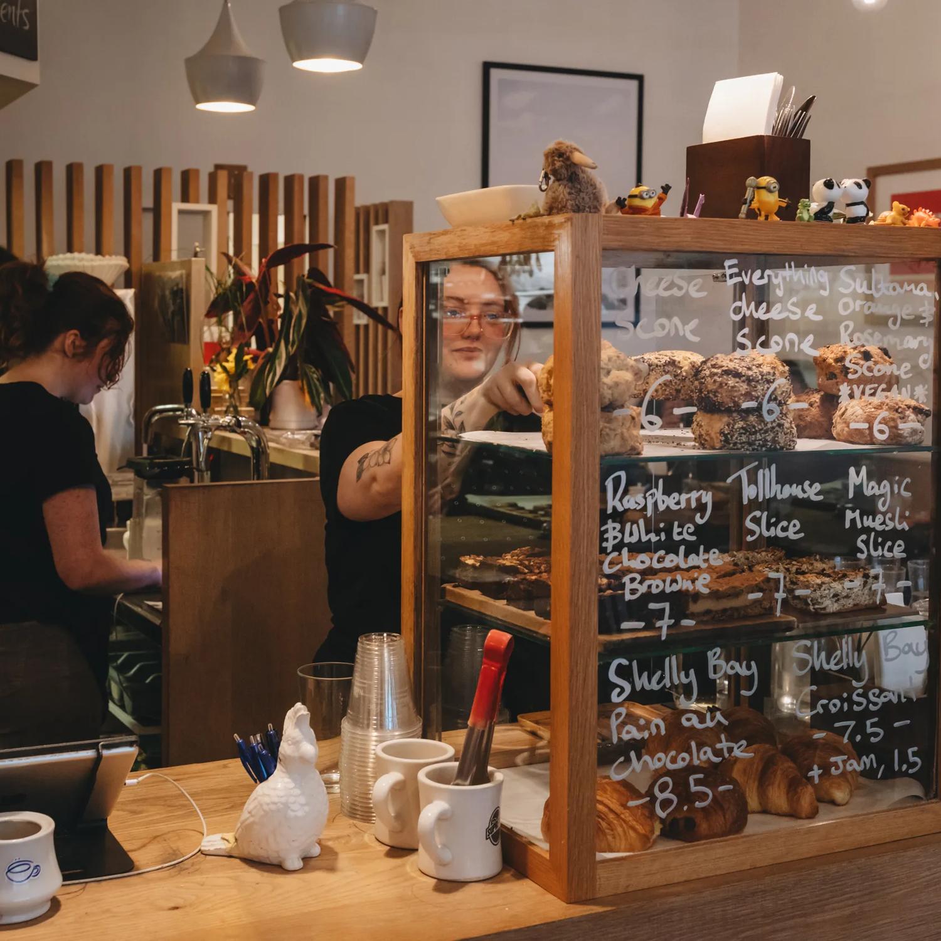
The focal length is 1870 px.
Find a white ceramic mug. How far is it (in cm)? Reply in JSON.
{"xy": [458, 825], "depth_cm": 149.8}
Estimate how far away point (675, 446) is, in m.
1.512
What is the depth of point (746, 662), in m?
1.581
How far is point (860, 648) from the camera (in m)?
1.642
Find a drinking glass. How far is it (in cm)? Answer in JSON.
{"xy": [327, 709], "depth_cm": 167.8}
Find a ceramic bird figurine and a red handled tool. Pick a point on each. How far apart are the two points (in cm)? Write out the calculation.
Ceramic bird figurine: pixel (282, 805), depth: about 151.6 cm
Red handled tool: pixel (483, 709), depth: about 152.1 cm
Gap in the image plane: about 18.0 cm
Depth gap = 152.1 - 151.6 = 0.5 cm
Straight-line distance = sqrt(gap in the image plane^2 + depth gap^2) = sqrt(18.0^2 + 0.5^2) = 18.0 cm
